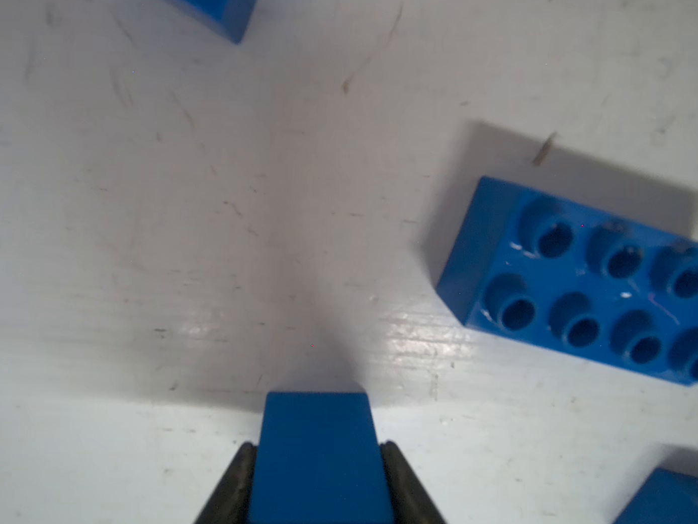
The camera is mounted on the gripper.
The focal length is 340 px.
The small blue lego brick at (318, 467) is the destination. Which way should the long blue brick at (608, 280) be pushed: left or right? Answer: left
Within the camera frame, is the small blue lego brick at (318, 467) situated up or down from the long blue brick at (608, 280)? Answer: down
